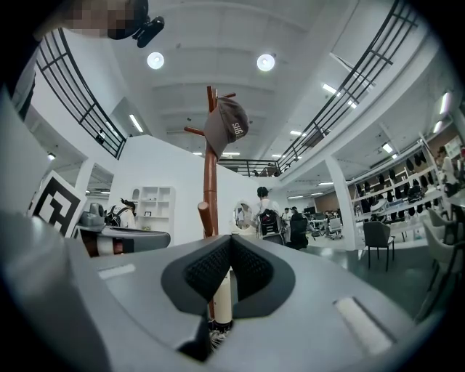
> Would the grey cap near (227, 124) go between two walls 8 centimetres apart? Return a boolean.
false
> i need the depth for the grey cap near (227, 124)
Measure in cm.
roughly 30.2 centimetres
